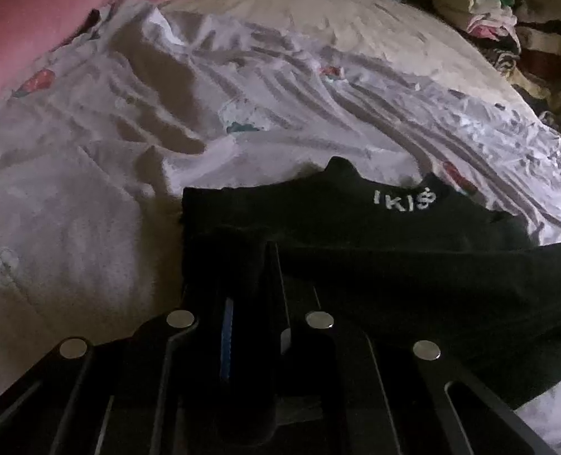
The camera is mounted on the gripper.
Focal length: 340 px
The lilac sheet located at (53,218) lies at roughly 23 centimeters from the camera.
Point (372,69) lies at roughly 58 centimeters from the camera.
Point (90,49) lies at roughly 40 centimeters from the camera.
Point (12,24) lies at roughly 27 centimeters from the camera.
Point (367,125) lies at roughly 44 centimeters from the camera.
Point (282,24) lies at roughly 70 centimeters from the camera.
